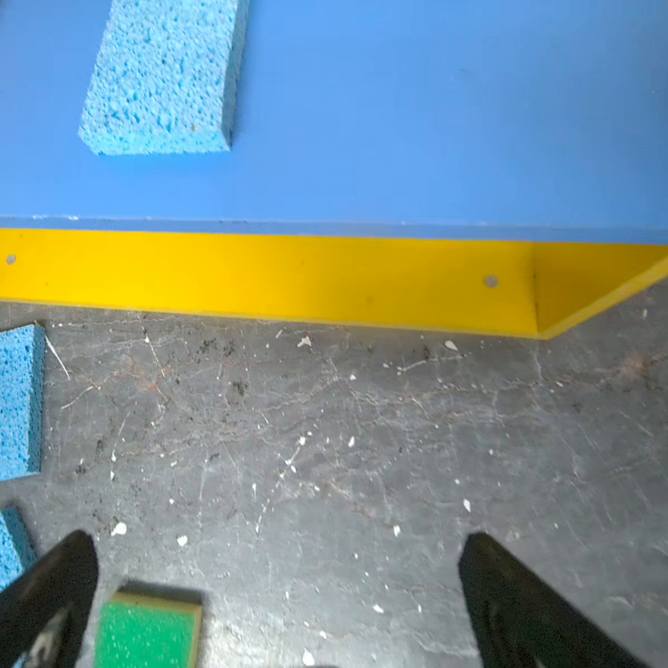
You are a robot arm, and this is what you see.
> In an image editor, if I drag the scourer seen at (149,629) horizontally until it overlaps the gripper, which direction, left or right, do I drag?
Right
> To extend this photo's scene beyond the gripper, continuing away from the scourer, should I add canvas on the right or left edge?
Right
